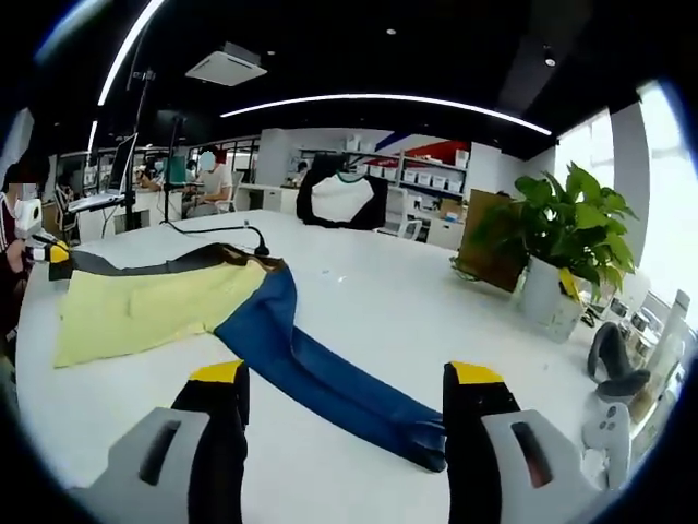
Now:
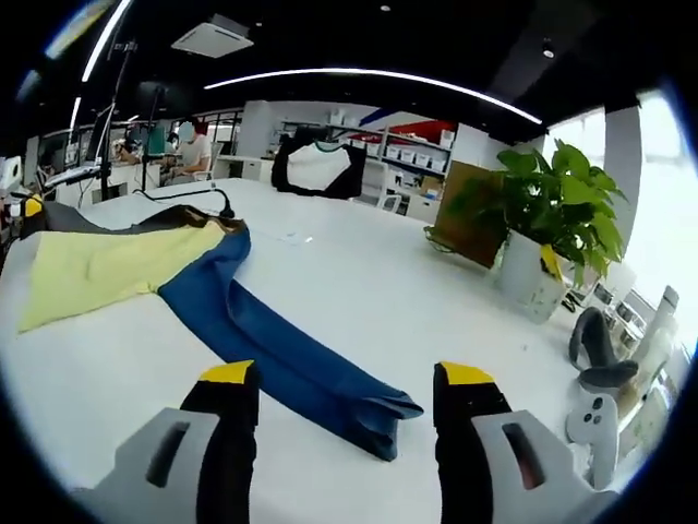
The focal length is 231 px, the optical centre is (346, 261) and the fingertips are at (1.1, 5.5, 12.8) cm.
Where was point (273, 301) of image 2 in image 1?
[324, 340]
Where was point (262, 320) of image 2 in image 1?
[320, 358]
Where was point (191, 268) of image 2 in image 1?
[243, 308]
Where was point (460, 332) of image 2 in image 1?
[489, 357]
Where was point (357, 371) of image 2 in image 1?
[409, 401]
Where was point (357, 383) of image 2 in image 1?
[410, 411]
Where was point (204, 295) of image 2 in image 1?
[261, 335]
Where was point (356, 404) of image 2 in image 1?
[411, 428]
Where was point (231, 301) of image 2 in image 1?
[289, 341]
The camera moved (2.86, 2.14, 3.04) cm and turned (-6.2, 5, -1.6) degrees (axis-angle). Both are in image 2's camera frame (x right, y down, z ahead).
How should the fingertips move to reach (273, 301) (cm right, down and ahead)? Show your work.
Same point in image 1: (324, 340)
Lens distortion: too large to triangulate
Depth by eye: about 24.2 cm
Right of the camera: about -8.1 cm
Down from the camera: about 4.5 cm
From the fingertips = (right, down, depth) - fingertips = (-8.1, 4.5, 24.2) - (1.1, 5.5, 12.8) = (-9.2, -1.0, 11.4) cm
Between the fingers? no
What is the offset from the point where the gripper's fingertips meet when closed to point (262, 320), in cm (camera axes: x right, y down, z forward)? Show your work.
Same point in image 1: (320, 358)
Lens distortion: too large to triangulate
Depth by eye: about 20.2 cm
Right of the camera: about -7.9 cm
Down from the camera: about 5.6 cm
From the fingertips = (right, down, depth) - fingertips = (-7.9, 5.6, 20.2) - (1.1, 5.5, 12.8) = (-9.0, 0.1, 7.4) cm
Between the fingers? no
